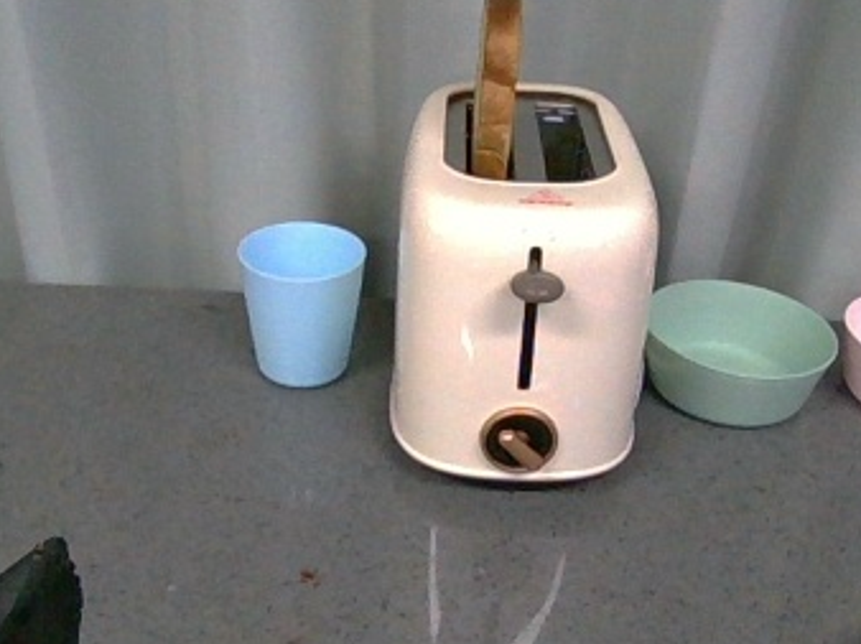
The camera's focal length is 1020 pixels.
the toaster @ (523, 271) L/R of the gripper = Right
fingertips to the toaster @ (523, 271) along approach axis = 359 mm
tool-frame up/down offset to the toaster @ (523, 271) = 132 mm down
